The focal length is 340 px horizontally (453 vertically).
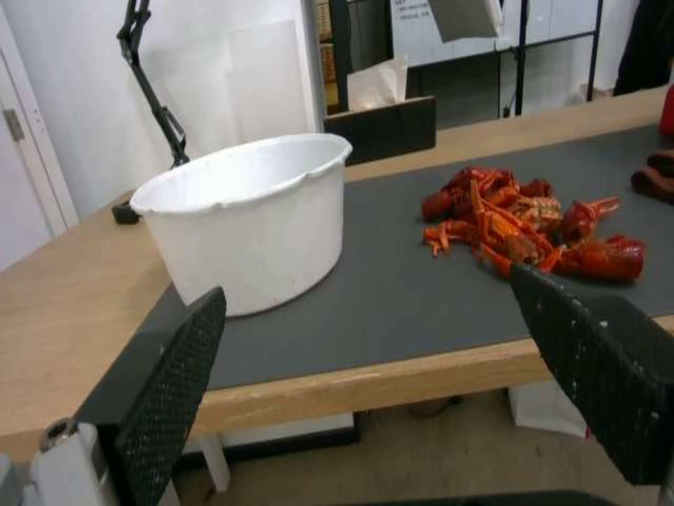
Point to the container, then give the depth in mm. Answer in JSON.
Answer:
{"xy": [249, 218], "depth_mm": 308}

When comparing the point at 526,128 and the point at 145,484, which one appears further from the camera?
the point at 526,128

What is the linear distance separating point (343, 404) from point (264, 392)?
0.06 m

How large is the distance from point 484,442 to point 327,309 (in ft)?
3.20

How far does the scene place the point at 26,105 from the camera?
80.3 cm

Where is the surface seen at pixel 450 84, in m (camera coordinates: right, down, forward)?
(0.944, -1.037, 2.769)

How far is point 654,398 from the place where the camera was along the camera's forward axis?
62 millimetres

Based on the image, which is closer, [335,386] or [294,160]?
[335,386]

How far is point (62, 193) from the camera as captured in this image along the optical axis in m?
0.83

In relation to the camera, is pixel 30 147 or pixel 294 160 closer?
pixel 294 160

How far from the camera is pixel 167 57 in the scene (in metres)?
0.81

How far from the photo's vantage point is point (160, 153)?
0.90m

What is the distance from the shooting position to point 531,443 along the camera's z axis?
41.95 inches

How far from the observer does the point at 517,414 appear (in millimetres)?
1115

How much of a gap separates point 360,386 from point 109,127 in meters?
0.90

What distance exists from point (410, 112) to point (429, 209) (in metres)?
0.36

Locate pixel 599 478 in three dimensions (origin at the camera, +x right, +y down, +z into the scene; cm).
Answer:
(77.6, 49.4, 98.0)

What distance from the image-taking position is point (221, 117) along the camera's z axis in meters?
0.85
